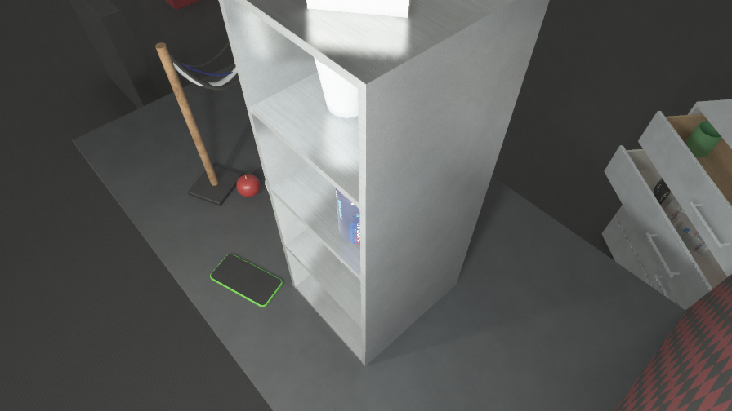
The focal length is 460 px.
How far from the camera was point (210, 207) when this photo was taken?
1.179m

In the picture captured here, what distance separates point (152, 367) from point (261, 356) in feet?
3.721

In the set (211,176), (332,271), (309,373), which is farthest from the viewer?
(211,176)

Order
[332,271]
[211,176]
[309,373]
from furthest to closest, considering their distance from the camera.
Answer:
[211,176] > [309,373] > [332,271]

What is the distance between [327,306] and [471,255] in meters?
0.360

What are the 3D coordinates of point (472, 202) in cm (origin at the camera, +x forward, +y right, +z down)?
(76.8, 17.7, -0.5)

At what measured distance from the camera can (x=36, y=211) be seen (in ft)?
7.533

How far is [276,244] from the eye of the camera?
1.112m

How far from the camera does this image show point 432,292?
94.5 centimetres

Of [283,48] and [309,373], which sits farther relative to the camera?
[309,373]

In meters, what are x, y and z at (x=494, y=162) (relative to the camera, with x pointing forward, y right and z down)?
(0.723, 0.201, -0.067)

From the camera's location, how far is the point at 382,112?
16.73 inches

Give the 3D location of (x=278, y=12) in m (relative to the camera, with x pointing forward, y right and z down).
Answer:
(0.451, -0.085, -0.188)

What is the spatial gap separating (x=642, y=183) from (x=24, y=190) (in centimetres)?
281.3

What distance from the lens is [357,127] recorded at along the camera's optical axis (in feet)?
1.969

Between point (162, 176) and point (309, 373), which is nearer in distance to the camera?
point (309, 373)

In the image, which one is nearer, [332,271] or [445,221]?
[445,221]

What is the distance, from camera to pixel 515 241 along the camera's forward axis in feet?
3.666

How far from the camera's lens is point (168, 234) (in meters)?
1.128

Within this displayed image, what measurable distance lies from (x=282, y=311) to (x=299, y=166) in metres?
0.380

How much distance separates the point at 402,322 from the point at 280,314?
26.8cm

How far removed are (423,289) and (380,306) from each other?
0.147 metres

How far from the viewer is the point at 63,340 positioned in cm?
189.5
